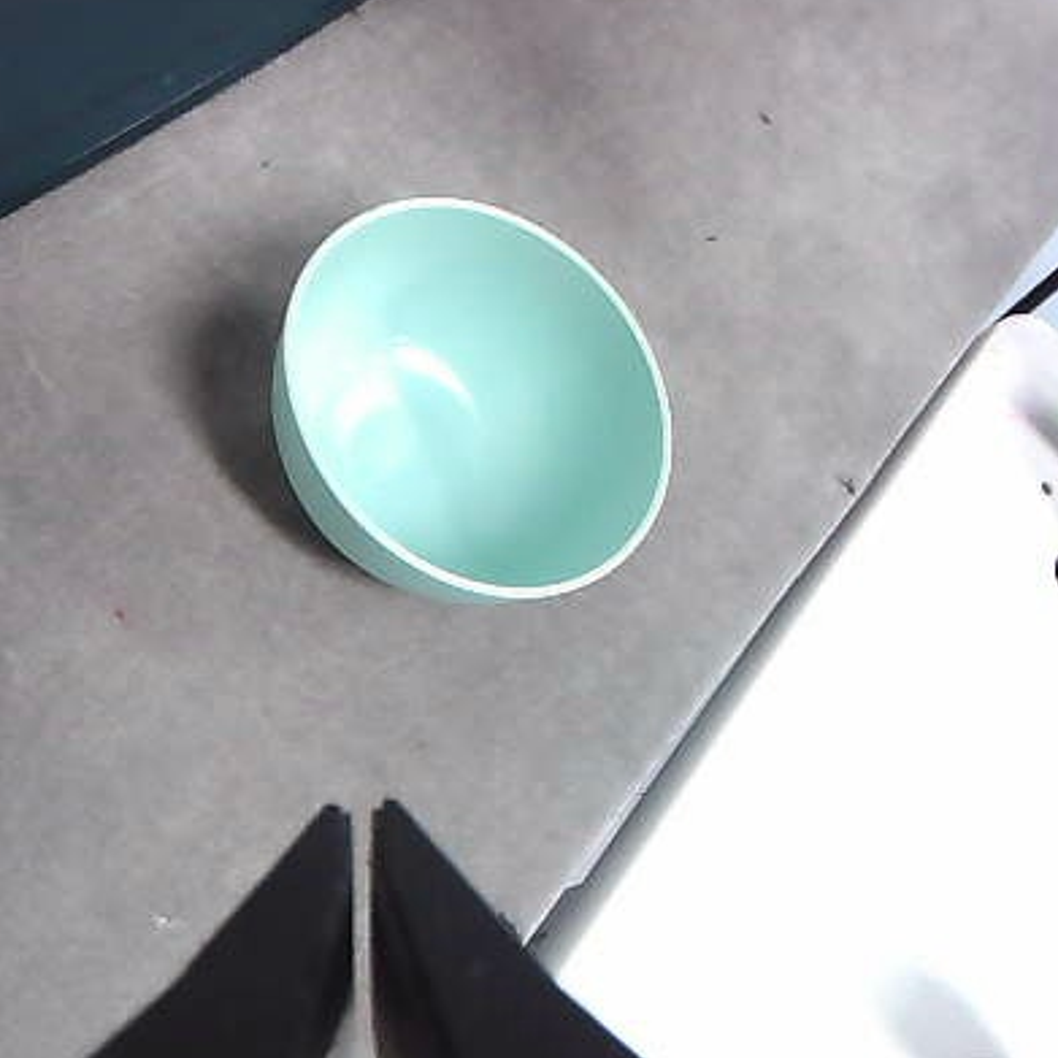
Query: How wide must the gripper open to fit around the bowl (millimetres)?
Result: 118
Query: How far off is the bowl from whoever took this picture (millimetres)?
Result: 398
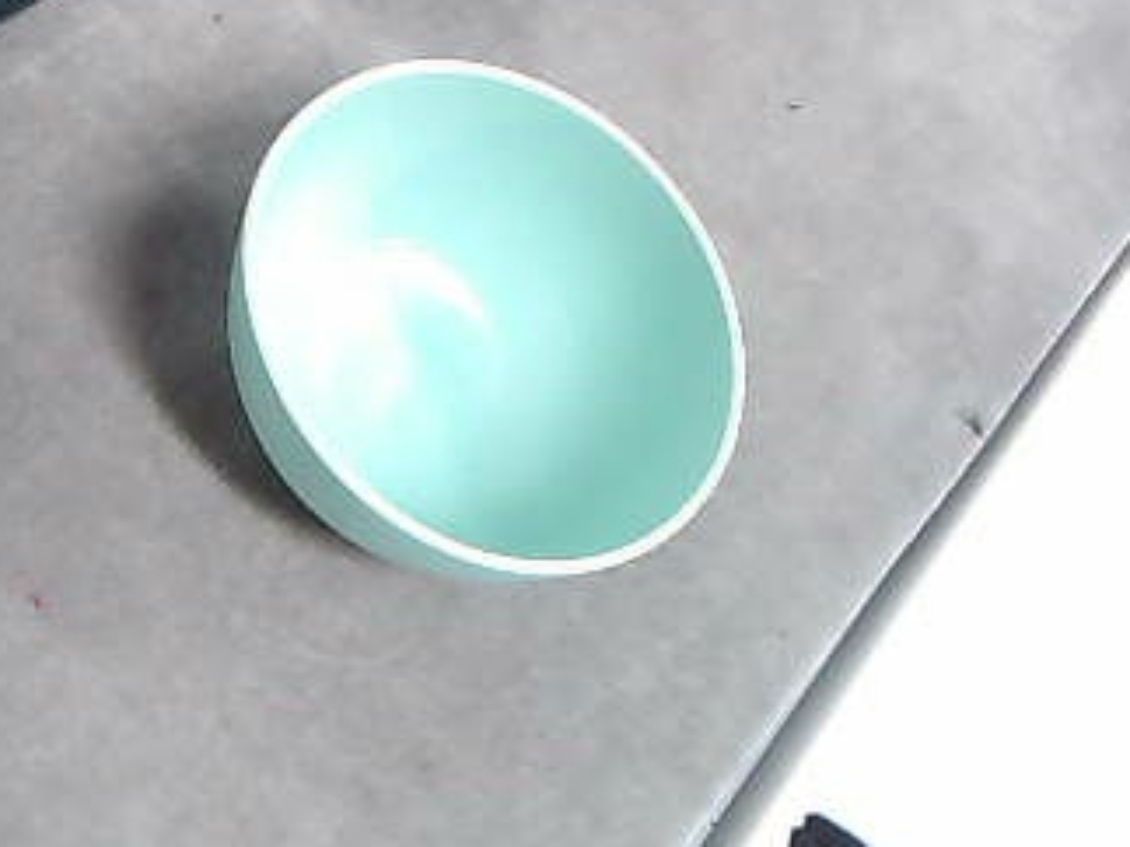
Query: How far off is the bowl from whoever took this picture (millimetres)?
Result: 400
